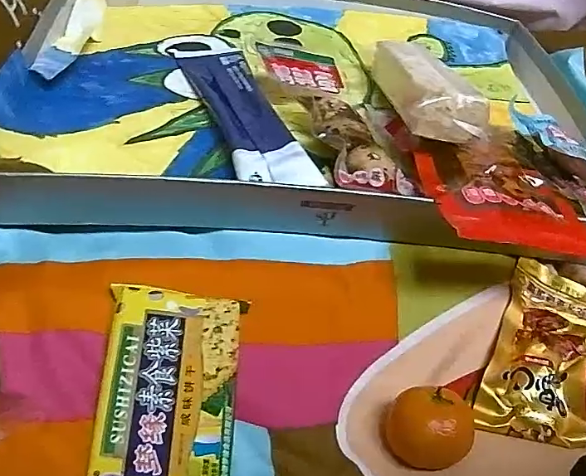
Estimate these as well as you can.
Query: How far is the yellow cracker packet from me, looking through this camera?
Result: 8.6in
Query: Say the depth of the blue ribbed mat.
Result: No blue ribbed mat in view, so I can't say.
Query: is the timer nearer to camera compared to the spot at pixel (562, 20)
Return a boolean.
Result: I can't see the timer here.
